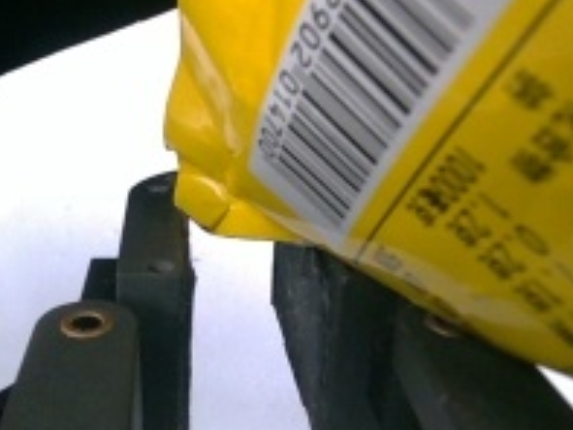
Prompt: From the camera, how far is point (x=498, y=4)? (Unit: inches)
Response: I'd say 1.9 in.

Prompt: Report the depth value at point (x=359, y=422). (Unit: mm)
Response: Roughly 89 mm.

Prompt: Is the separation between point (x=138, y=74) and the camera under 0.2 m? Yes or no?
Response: no

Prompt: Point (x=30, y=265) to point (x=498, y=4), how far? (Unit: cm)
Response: They're about 25.9 cm apart.

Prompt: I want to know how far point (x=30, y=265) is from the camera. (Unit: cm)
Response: It's 27.0 cm away.

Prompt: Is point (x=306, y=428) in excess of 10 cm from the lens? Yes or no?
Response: yes

